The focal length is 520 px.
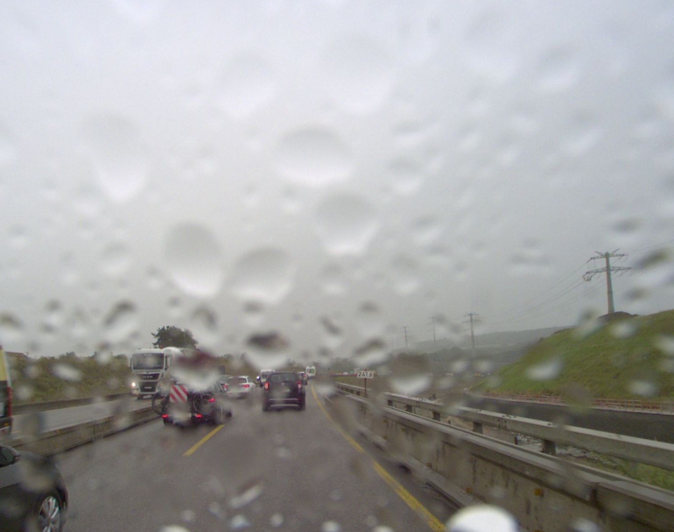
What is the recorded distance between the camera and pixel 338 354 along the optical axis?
16935 mm

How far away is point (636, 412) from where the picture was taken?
2539 inches

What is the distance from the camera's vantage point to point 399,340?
16.8 meters

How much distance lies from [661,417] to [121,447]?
212 ft

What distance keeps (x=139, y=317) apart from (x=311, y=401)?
6.20 metres

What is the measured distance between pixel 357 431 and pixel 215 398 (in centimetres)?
507

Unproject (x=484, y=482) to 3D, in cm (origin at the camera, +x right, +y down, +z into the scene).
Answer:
(146, 215, 517)

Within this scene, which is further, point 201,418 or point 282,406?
point 282,406

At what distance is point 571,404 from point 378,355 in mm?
75652

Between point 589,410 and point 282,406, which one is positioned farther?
point 589,410

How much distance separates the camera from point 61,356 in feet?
169

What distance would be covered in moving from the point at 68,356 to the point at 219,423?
1750 inches

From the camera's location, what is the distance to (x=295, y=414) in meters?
19.9

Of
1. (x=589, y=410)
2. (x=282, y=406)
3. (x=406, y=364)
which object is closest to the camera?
(x=406, y=364)

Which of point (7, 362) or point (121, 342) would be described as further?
point (121, 342)

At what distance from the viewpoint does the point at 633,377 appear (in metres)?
79.6

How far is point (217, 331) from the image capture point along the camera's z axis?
14.2 m

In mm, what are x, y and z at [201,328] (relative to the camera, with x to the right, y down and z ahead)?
(-3830, 1678, 14096)

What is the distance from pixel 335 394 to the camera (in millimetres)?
16676

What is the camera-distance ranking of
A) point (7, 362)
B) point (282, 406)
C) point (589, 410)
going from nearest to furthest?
1. point (7, 362)
2. point (282, 406)
3. point (589, 410)

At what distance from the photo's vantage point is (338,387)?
55.0 feet

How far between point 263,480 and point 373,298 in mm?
10582

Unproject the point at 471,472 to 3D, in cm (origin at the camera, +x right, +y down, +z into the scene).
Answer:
(141, 215, 545)
